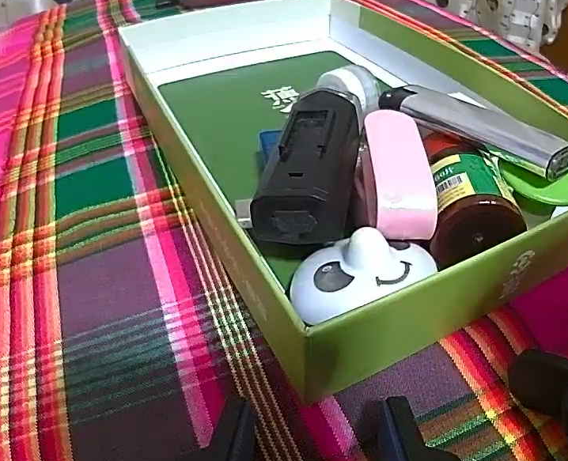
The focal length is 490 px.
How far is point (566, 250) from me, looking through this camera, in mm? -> 146 mm
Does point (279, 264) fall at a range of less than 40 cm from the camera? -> yes
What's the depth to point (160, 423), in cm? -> 12.5 cm
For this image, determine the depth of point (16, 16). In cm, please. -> 59.0 cm
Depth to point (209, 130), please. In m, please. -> 0.233 m
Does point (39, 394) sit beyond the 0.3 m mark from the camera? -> no
